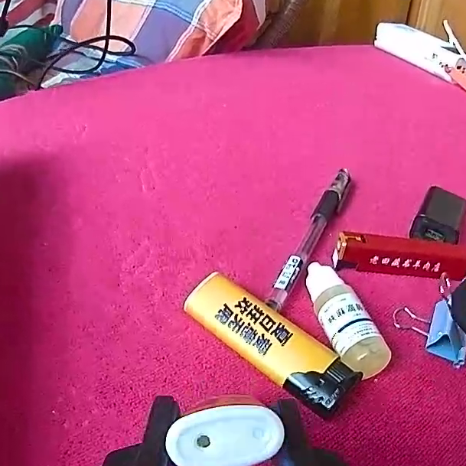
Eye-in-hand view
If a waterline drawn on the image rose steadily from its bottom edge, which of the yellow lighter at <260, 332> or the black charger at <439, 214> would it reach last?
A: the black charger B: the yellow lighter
A

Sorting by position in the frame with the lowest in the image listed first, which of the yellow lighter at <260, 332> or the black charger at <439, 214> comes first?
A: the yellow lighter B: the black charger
A

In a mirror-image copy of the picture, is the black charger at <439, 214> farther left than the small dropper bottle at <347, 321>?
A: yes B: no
A

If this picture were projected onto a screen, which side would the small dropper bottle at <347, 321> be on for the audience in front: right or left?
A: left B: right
B

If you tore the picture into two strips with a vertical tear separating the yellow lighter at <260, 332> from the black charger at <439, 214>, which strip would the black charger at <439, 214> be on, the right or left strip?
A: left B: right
B

